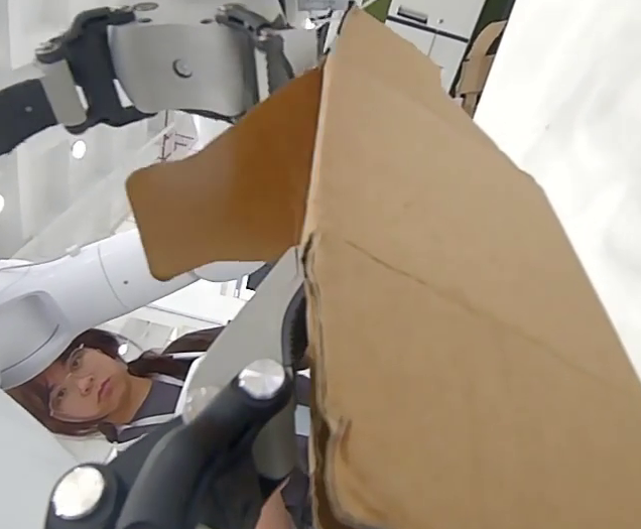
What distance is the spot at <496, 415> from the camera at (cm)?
~7.6 cm
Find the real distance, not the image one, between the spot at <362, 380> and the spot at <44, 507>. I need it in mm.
~413 mm
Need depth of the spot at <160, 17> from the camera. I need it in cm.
~19.0 cm
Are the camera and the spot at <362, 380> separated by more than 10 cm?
no
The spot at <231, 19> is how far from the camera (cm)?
~18.0 cm
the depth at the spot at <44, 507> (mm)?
~375 mm
